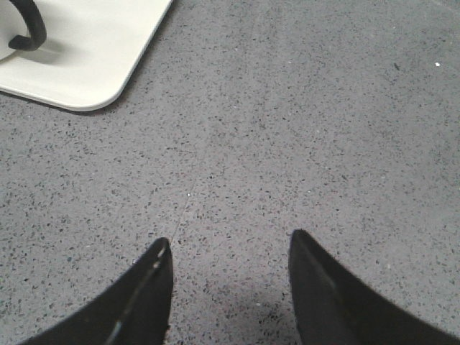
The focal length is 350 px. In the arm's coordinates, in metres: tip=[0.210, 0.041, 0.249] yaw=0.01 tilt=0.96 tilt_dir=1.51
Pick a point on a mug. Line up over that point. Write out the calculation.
Mug: pixel (23, 11)
Spot straight below the gripper: (216, 335)
Offset right in the image ≈ -0.161 m
Offset up in the image ≈ 0.226 m
Image right, in the arm's axes = (cos(yaw), sin(yaw)) = (cos(0.01), sin(0.01)) = (1.000, 0.010)
Image up, in the arm's axes = (-sin(yaw), cos(yaw)) = (-0.010, 1.000)
Move = offset right · image right + offset up · image up = -0.161 · (1.000, 0.010) + 0.226 · (-0.010, 1.000) = (-0.163, 0.224) m
Goal = tip + move = (0.210, 0.041) + (-0.163, 0.224) = (0.047, 0.265) m
Distance to move = √((-0.163)² + 0.224²) = 0.277 m
Lined up before the move (within 0.02 m)? 0.277 ≥ 0.02, so no
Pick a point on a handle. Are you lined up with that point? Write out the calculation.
Handle: pixel (36, 37)
Spot straight below the gripper: (216, 335)
Offset right in the image ≈ -0.159 m
Offset up in the image ≈ 0.225 m
Image right, in the arm's axes = (cos(yaw), sin(yaw)) = (cos(0.01), sin(0.01)) = (1.000, 0.010)
Image up, in the arm's axes = (-sin(yaw), cos(yaw)) = (-0.010, 1.000)
Move = offset right · image right + offset up · image up = -0.159 · (1.000, 0.010) + 0.225 · (-0.010, 1.000) = (-0.161, 0.223) m
Goal = tip + move = (0.210, 0.041) + (-0.161, 0.223) = (0.049, 0.264) m
Distance to move = √((-0.161)² + 0.223²) = 0.275 m
Lined up (within 0.02 m)? 0.275 ≥ 0.02, so no
